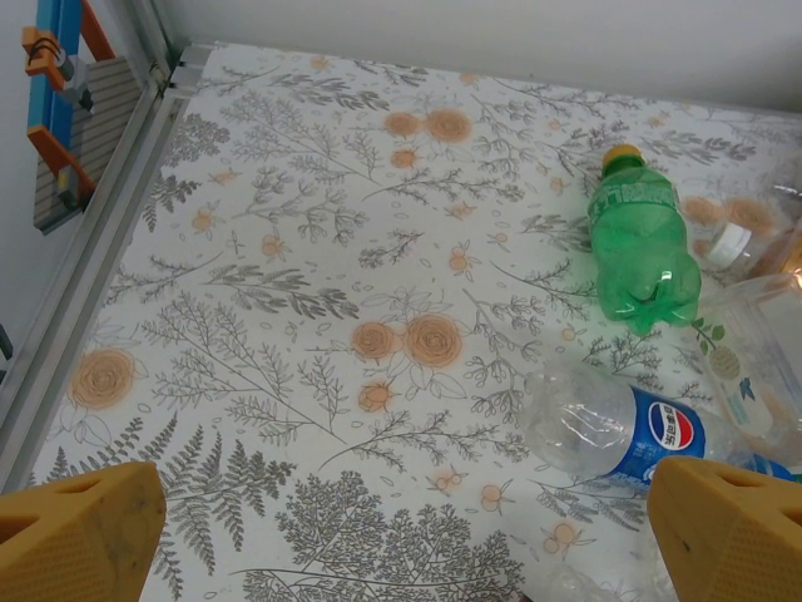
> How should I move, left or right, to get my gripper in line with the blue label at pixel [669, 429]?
right
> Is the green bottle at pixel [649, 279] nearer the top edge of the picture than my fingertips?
Yes
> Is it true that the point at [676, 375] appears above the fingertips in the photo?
Yes
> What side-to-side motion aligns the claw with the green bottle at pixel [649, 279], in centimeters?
right by 15.2
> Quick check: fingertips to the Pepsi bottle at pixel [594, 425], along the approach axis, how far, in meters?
0.139
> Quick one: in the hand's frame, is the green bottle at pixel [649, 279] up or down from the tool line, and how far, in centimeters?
down by 4.5
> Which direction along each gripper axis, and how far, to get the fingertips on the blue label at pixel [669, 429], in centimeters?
right by 14.3, down by 10.3, forward by 14.0
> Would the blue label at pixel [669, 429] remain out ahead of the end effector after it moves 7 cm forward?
Yes
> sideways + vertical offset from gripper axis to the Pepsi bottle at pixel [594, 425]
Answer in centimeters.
right by 10.2, down by 9.9
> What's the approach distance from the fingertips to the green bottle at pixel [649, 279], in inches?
8.3
